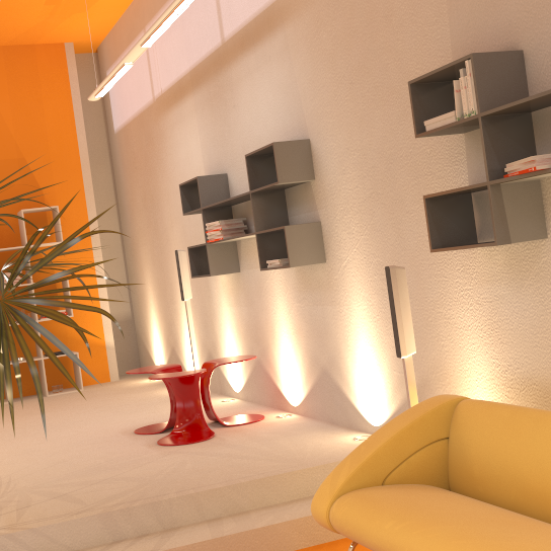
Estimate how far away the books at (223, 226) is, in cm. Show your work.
Edge pixels: (205, 228), (246, 225)
Actual size ≈ 31.5 cm
Size in pixels = √((246 − 205)² + (228 − 225)²) = 41 px
Focal length ≈ 900 px
Depth = focal length × actual size ÷ size in pixels = 900 × 31.5 ÷ 41 = 691.5 cm
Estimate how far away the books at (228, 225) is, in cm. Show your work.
Edge pixels: (205, 226), (244, 222)
Actual size ≈ 29.5 cm
Size in pixels = √((244 − 205)² + (226 − 222)²) = 39 px
Depth = focal length × actual size ÷ size in pixels = 900 × 29.5 ÷ 39 = 680.8 cm
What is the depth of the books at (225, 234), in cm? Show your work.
Edge pixels: (206, 235), (245, 231)
Actual size ≈ 29.6 cm
Size in pixels = √((245 − 206)² + (235 − 231)²) = 39 px
Depth = focal length × actual size ÷ size in pixels = 900 × 29.6 ÷ 39 = 683.1 cm
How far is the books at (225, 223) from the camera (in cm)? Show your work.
Edge pixels: (205, 225), (245, 220)
Actual size ≈ 30.5 cm
Size in pixels = √((245 − 205)² + (225 − 220)²) = 40 px
Depth = focal length × actual size ÷ size in pixels = 900 × 30.5 ÷ 40 = 686.2 cm
